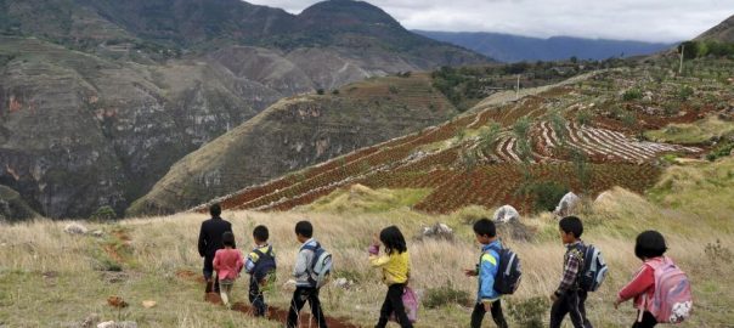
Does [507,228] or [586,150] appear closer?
[507,228]

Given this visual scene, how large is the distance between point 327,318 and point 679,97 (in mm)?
64180

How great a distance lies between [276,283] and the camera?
10.0 metres

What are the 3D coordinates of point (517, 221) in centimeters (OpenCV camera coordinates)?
(424, 163, 1611)

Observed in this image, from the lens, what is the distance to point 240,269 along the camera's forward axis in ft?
27.3

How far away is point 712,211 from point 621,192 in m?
2.90

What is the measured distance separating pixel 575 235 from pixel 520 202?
21258mm

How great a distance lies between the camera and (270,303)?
8.57 meters

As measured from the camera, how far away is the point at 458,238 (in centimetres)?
1465

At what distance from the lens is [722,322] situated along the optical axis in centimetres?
769

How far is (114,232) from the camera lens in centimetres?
1616

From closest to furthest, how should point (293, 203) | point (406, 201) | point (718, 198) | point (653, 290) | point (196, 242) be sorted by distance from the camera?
1. point (653, 290)
2. point (196, 242)
3. point (718, 198)
4. point (406, 201)
5. point (293, 203)

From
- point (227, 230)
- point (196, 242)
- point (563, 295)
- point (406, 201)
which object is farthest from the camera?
point (406, 201)

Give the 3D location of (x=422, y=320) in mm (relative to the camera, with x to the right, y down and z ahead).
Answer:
(748, 2114, 7711)

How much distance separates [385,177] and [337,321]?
3391cm

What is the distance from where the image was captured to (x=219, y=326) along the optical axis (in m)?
6.78

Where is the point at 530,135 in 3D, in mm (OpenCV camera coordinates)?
(15315, -2676, 53375)

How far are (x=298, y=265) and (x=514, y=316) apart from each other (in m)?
2.98

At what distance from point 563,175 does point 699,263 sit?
69.8 feet

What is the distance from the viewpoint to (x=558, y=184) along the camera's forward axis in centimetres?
2798

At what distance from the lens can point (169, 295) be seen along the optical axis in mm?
9055

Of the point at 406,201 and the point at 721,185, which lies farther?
the point at 406,201

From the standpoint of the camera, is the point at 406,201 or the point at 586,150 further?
the point at 586,150
